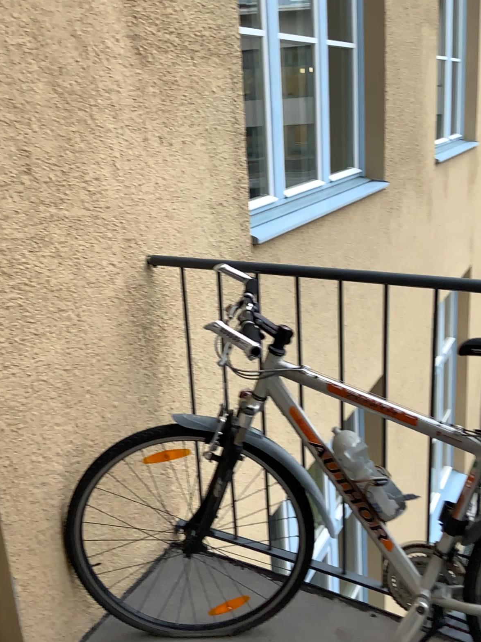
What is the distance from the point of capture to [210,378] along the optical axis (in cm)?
243

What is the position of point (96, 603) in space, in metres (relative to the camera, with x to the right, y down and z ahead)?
(-0.42, 0.83, 1.94)

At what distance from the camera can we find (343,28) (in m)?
3.95

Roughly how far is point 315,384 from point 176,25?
49.4 inches

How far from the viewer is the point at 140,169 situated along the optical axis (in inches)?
77.8

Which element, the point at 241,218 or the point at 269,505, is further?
the point at 269,505

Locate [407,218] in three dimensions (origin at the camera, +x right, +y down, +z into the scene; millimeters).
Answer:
(1229, -752, 4818)

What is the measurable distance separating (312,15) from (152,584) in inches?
110

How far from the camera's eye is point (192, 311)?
7.92 ft

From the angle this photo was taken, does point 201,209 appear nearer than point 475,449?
No

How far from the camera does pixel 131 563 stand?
7.03 feet

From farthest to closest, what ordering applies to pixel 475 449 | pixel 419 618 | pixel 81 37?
pixel 419 618 > pixel 81 37 > pixel 475 449

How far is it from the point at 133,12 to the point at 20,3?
45 cm

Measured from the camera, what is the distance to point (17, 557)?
1.69 m

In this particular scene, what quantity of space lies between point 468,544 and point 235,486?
140 centimetres

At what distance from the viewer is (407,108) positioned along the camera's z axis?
15.1ft

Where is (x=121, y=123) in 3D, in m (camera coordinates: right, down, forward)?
(-0.35, -0.57, 1.87)

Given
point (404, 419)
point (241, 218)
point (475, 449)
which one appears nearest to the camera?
point (404, 419)

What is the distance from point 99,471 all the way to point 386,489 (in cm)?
77

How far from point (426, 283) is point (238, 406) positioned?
62cm

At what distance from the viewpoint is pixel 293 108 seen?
333cm

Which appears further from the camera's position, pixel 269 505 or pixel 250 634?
pixel 269 505

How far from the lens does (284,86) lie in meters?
3.23
